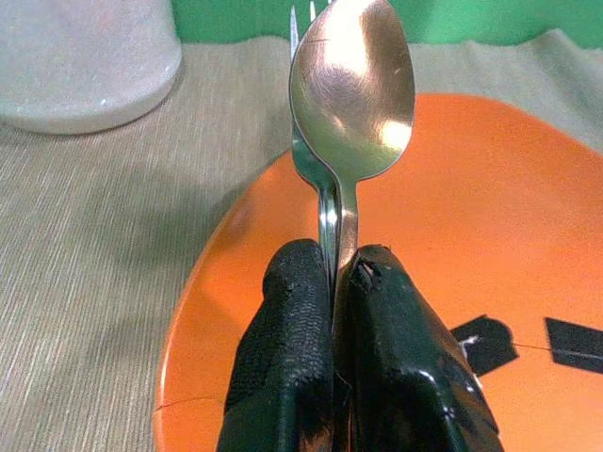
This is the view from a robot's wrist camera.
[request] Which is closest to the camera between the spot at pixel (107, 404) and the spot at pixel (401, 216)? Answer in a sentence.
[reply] Weighing the spot at pixel (107, 404) against the spot at pixel (401, 216) for camera distance, the nearer is the spot at pixel (107, 404).
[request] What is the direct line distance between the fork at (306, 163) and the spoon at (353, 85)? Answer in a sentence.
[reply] The distance from the fork at (306, 163) to the spoon at (353, 85) is 0.027 meters.
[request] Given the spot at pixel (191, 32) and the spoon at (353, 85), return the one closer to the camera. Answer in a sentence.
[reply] Comparing how far the spot at pixel (191, 32) and the spoon at (353, 85) are from the camera, the nearer is the spoon at (353, 85).
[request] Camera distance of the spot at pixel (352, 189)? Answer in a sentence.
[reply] The camera sees the spot at pixel (352, 189) at a depth of 0.105 meters.
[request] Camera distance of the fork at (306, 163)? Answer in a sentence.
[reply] The picture puts the fork at (306, 163) at a depth of 0.110 meters.
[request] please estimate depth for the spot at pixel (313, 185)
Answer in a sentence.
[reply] The spot at pixel (313, 185) has a depth from the camera of 0.109 meters.
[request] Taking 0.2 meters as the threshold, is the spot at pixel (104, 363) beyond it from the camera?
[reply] no
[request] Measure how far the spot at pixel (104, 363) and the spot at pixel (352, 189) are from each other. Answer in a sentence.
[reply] distance from the spot at pixel (104, 363) to the spot at pixel (352, 189) is roughly 0.103 meters
